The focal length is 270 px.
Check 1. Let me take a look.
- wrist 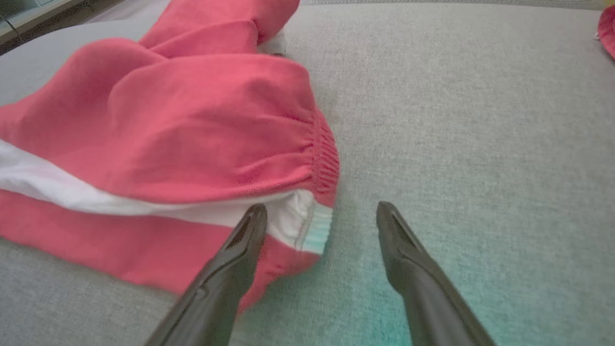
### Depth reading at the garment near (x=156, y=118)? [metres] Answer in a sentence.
Measured from the camera, the garment near (x=156, y=118) is 0.113 meters away.

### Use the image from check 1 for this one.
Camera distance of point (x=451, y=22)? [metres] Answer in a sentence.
Point (x=451, y=22) appears at a camera distance of 0.252 meters.

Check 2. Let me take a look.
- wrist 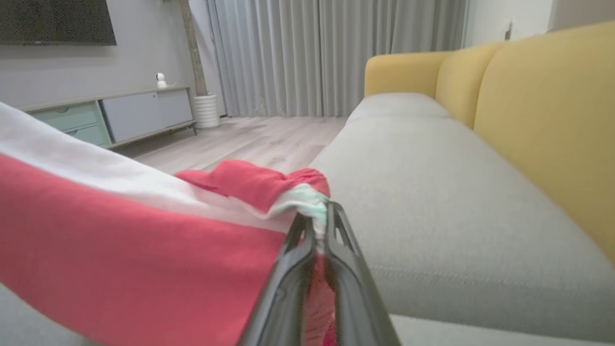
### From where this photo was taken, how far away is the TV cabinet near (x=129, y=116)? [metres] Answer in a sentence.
The camera's distance to the TV cabinet near (x=129, y=116) comes out to 2.142 meters.

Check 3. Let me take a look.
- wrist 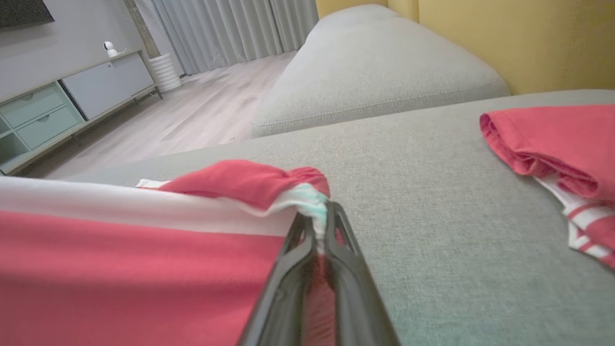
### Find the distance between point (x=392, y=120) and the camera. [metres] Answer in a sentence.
Point (x=392, y=120) appears at a camera distance of 0.364 meters.

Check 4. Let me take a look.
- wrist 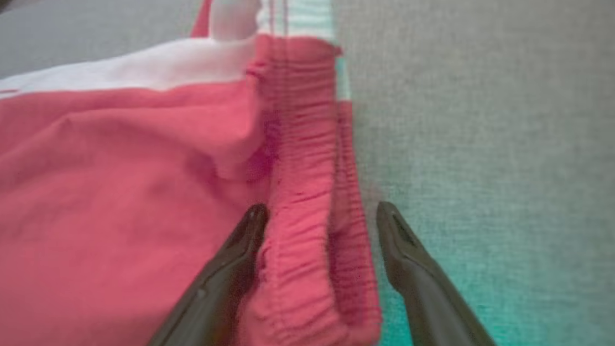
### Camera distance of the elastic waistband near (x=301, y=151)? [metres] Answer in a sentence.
The camera is separated from the elastic waistband near (x=301, y=151) by 0.086 meters.

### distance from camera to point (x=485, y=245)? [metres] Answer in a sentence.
From where the picture was taken, point (x=485, y=245) is about 0.088 meters away.

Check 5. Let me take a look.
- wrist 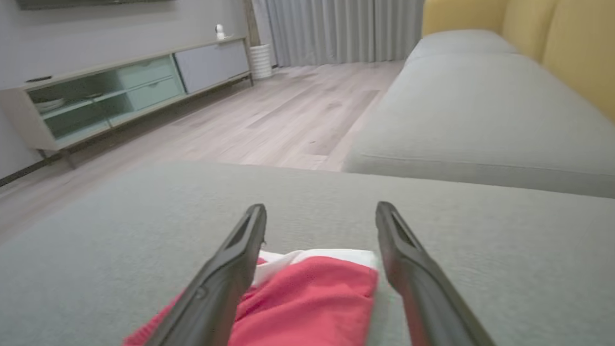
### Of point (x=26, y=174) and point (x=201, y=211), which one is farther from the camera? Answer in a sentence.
Between point (x=201, y=211) and point (x=26, y=174), the greater distance from the camera belongs to point (x=26, y=174).

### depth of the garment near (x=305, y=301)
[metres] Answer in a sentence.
The estimated depth of the garment near (x=305, y=301) from the camera is 0.185 meters.

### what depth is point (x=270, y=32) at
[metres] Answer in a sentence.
Point (x=270, y=32) sits 3.756 meters from the camera.

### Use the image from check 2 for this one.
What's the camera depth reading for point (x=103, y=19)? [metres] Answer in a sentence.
Seen from the camera, point (x=103, y=19) lies at a depth of 2.174 meters.

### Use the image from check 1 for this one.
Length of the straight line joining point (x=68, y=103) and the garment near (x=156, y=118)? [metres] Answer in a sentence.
Measured in 3D, the distance from point (x=68, y=103) to the garment near (x=156, y=118) is 0.088 meters.

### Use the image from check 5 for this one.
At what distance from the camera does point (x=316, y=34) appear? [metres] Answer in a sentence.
The estimated depth of point (x=316, y=34) from the camera is 3.587 meters.

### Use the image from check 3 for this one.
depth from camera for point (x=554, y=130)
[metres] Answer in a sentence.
The camera's distance to point (x=554, y=130) comes out to 0.212 meters.

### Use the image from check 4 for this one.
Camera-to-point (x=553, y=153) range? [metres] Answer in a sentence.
The camera sees point (x=553, y=153) at a depth of 0.096 meters.

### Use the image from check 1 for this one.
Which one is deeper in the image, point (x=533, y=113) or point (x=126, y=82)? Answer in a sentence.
Checking point (x=126, y=82) against point (x=533, y=113), the farther from the camera turns out to be point (x=533, y=113).

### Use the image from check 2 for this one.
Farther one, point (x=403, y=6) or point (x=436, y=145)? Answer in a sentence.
Of point (x=403, y=6) and point (x=436, y=145), the more distant from the viewpoint is point (x=403, y=6).

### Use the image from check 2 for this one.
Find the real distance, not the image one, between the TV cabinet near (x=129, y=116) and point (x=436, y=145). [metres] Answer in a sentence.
The actual distance between the TV cabinet near (x=129, y=116) and point (x=436, y=145) is close to 2.229 meters.

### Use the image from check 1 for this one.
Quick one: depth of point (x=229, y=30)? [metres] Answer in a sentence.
Point (x=229, y=30) appears at a camera distance of 0.134 meters.

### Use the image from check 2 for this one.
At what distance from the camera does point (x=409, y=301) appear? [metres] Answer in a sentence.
From the lens, point (x=409, y=301) is about 0.353 meters away.

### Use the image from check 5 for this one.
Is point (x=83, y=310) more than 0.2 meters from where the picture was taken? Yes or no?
yes

